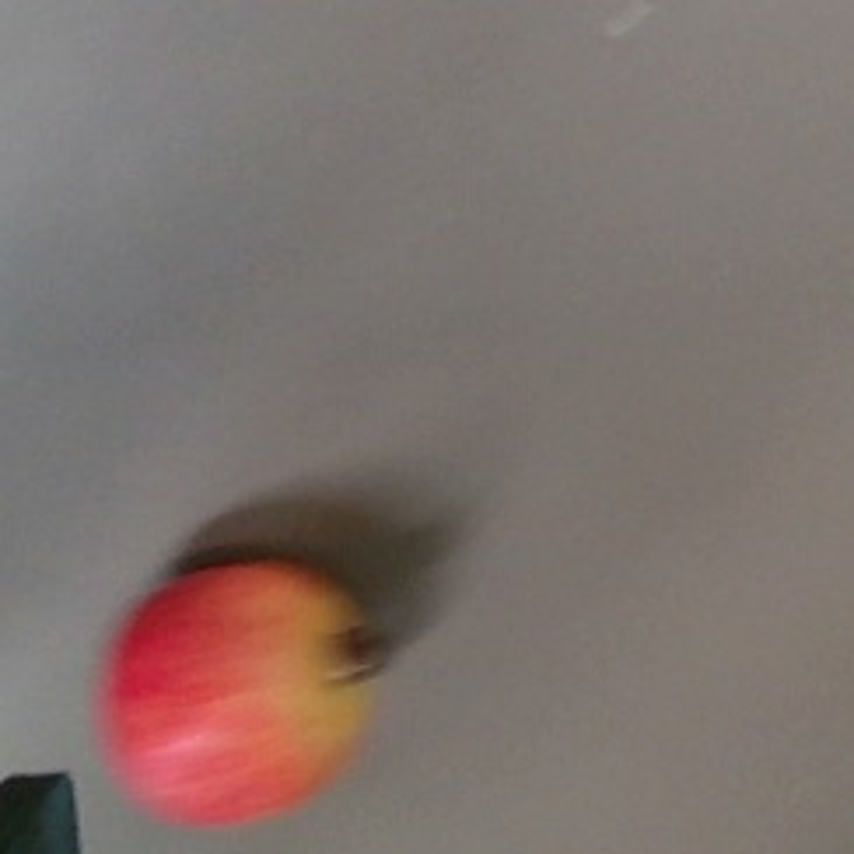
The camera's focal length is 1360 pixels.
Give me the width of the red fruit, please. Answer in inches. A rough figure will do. Approx. 3 inches.
